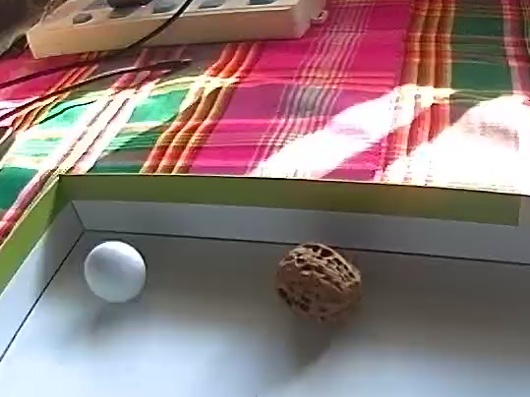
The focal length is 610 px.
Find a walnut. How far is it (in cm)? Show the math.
Location: (316, 280)
Endpoints: (284, 255), (350, 308)
Size in the image = sqrt((350 - 284)^2 + (308 - 255)^2) = 85 px
Physical size ≈ 2.9 cm
Distance from the camera = focal length * physical size / size in the image = 610 * 2.9 / 85 = 20.8 cm
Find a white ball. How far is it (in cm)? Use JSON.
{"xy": [113, 267], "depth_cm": 22.8}
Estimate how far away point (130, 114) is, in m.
0.352
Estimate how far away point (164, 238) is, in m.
0.266
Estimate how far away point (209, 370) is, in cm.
21.5
